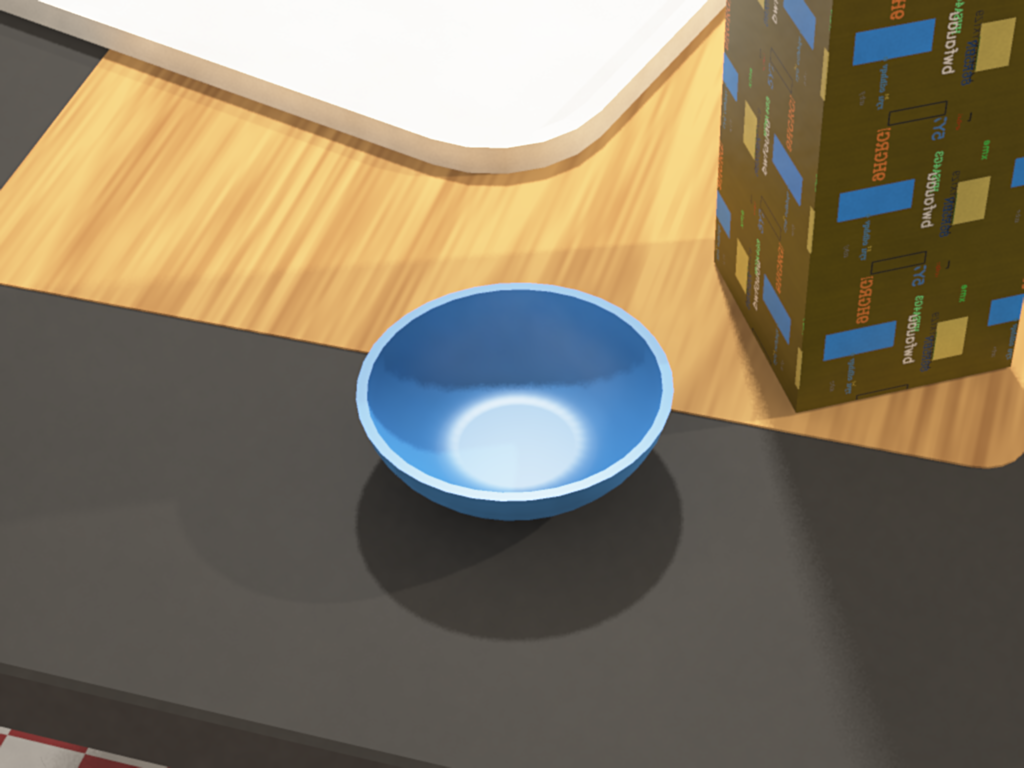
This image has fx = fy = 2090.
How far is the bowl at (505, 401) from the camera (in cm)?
58.6
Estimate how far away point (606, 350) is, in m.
0.618
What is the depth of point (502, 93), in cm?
73.7
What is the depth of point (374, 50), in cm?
75.9
